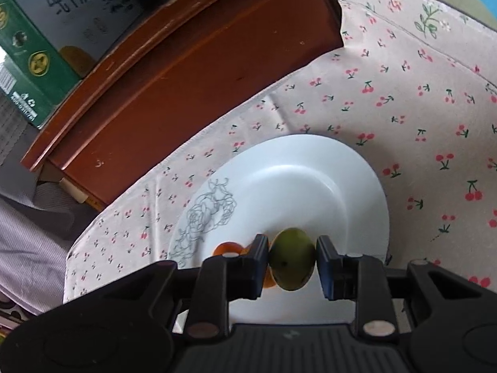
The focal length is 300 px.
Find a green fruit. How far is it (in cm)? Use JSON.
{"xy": [291, 259], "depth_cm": 13.6}
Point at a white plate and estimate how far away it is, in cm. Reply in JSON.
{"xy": [311, 183], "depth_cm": 25.4}
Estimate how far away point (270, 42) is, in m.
0.334
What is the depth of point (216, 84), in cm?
35.0
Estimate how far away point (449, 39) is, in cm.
17.8
